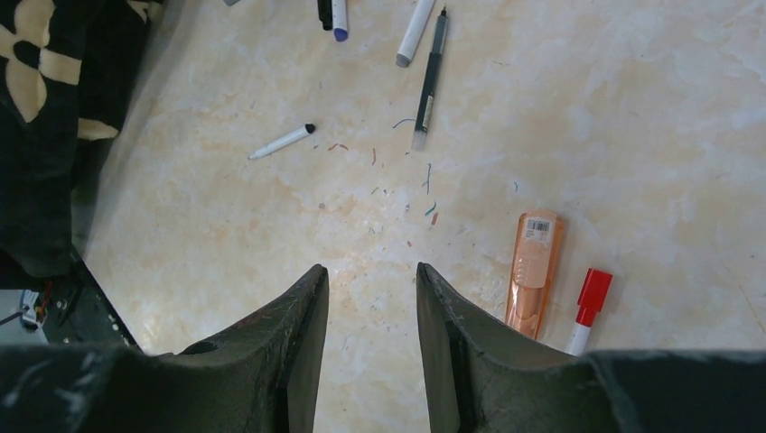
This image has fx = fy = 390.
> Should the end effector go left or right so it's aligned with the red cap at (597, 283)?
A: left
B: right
B: right
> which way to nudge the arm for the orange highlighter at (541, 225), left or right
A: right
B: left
A: right
